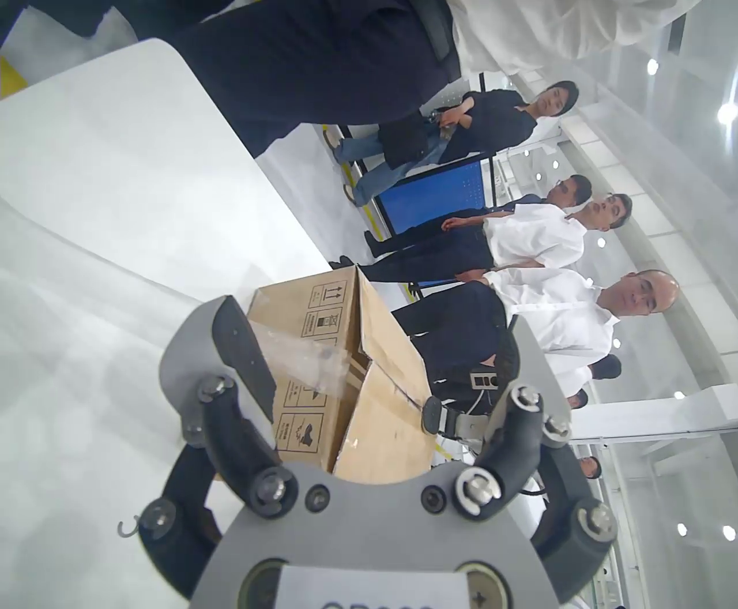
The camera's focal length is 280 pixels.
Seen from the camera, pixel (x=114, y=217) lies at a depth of two hundred forty-seven millimetres.
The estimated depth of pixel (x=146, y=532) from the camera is fifty-nine millimetres.
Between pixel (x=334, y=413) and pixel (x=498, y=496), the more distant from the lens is pixel (x=334, y=413).
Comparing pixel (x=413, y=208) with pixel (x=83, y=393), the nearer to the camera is pixel (x=83, y=393).
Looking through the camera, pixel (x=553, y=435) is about seventy-three millimetres away.
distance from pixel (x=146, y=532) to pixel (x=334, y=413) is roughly one hundred ninety-four millimetres
